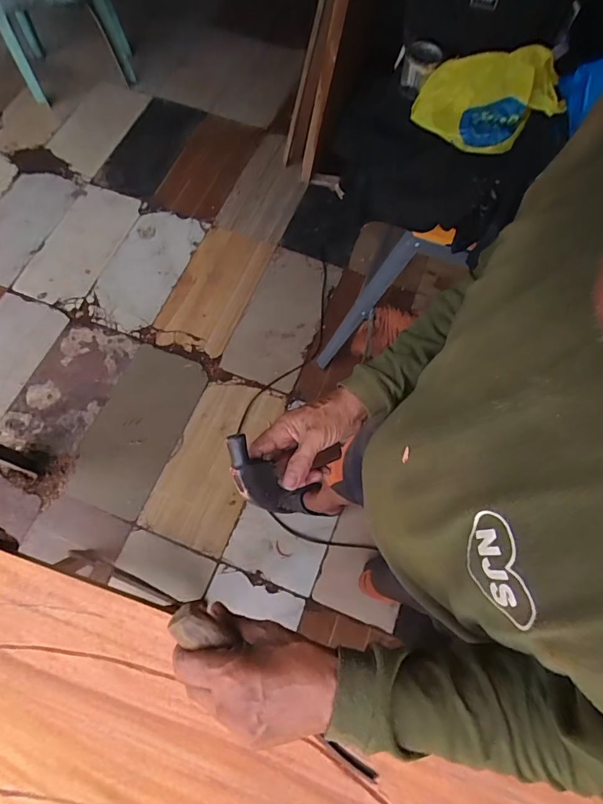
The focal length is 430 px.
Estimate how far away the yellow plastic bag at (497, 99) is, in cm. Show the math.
Edges: (411, 107), (566, 108)
Real span ≈ 27.3 cm
Span in the image = √((566 − 411)² + (108 − 107)²) = 155 px
Depth = focal length × real span / span in the image = 430 × 27.3 / 155 = 75.7 cm
